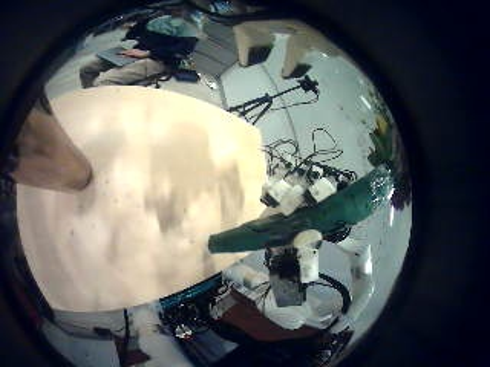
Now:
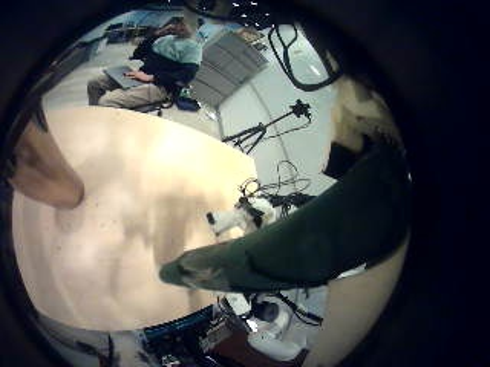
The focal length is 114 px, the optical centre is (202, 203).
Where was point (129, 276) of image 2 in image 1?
[147, 248]
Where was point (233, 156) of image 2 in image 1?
[239, 127]
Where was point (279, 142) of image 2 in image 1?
[286, 114]
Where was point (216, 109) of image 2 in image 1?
[217, 79]
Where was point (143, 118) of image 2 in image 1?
[143, 92]
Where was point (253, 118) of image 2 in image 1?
[258, 88]
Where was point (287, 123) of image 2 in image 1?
[294, 96]
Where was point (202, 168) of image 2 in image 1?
[210, 138]
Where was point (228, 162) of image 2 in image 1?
[236, 132]
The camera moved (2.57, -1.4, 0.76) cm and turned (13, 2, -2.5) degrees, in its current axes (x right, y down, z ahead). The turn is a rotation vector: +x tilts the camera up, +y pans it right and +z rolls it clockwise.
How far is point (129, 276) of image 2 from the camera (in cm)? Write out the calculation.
Match in image 1: (147, 248)
Lens distortion: too large to triangulate
Depth ≈ 24.9 cm
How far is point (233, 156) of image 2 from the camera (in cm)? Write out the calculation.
Match in image 1: (239, 127)
Lens distortion: too large to triangulate
Depth ≈ 62.7 cm
